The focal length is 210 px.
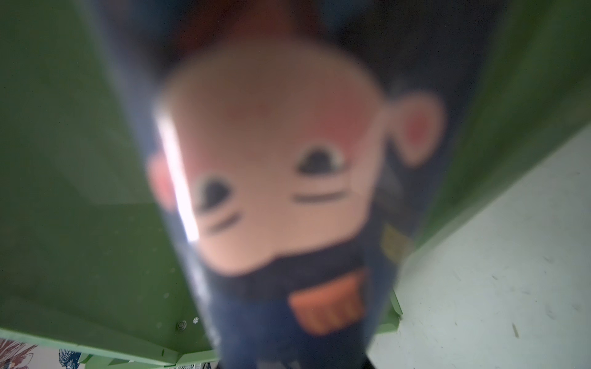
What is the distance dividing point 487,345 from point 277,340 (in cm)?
19.7

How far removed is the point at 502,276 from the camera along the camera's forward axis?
150 mm

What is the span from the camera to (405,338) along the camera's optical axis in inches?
10.15

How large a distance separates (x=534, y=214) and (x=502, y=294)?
2.37 inches

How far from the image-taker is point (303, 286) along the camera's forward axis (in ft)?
0.212

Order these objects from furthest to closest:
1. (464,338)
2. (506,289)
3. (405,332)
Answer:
(405,332)
(464,338)
(506,289)

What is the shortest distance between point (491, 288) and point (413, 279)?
0.089 m

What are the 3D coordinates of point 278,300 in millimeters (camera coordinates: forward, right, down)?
(66, -5, 35)

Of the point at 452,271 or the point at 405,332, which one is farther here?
the point at 405,332

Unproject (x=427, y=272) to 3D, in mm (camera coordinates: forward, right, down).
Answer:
(221, 141, 91)

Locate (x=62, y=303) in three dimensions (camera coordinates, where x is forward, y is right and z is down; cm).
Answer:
(9.6, -10.8, 5.3)

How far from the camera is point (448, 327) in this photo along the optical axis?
19.7 cm

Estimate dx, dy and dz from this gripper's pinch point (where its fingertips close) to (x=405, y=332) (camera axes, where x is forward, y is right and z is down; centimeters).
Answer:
(16.3, 13.8, 12.5)

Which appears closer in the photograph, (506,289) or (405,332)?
(506,289)

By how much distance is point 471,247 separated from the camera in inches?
6.77

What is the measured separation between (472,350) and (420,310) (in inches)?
2.30

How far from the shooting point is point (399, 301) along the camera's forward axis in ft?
0.882

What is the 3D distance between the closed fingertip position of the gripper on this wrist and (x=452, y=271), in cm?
17.6

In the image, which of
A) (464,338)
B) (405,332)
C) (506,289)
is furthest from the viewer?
(405,332)

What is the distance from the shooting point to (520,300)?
14.1cm

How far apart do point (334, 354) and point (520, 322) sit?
15.9 centimetres

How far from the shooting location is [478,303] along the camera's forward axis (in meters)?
0.168

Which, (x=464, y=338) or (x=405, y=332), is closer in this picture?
(x=464, y=338)

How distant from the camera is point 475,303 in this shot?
17.0cm
